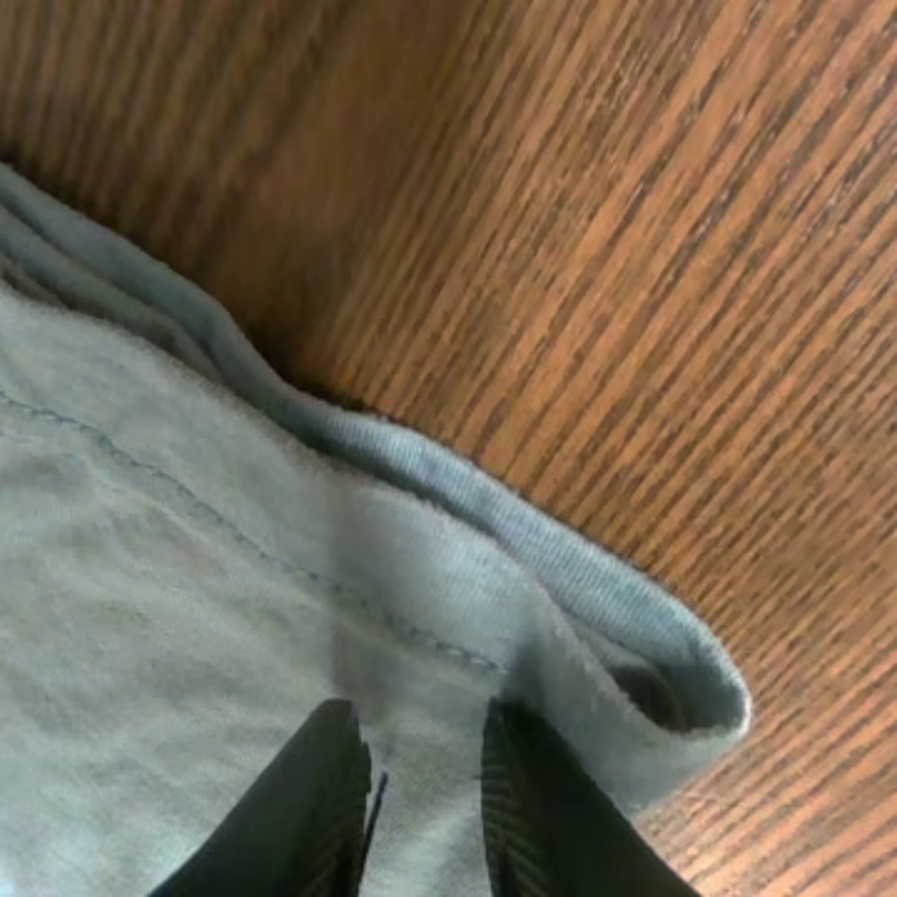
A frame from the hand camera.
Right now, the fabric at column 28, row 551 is 6.4 cm from the gripper tips.
